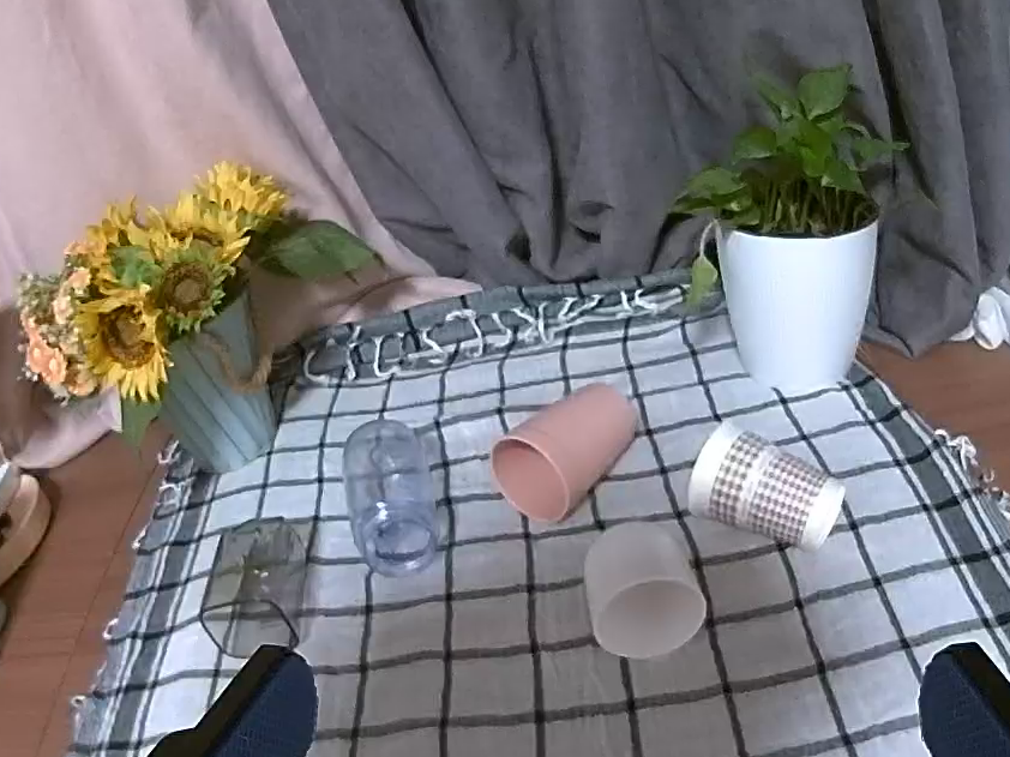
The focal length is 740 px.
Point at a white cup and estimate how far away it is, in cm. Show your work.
Position in the image: (641, 593)
Edge pixels: (630, 525), (656, 656)
Span in pixels = √((656 - 630)² + (656 - 525)²) = 134 px
True span ≈ 8.5 cm
Distance from the camera = focal length × true span / span in pixels = 740 × 8.5 / 134 = 46.9 cm
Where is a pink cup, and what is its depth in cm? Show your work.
Position in the image: (563, 446)
Edge pixels: (510, 502), (619, 392)
Span in pixels = √((619 - 510)² + (502 - 392)²) = 155 px
True span ≈ 12.1 cm
Distance from the camera = focal length × true span / span in pixels = 740 × 12.1 / 155 = 57.8 cm
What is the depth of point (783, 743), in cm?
38.5
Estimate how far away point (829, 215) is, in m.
0.588
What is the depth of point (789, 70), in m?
0.589
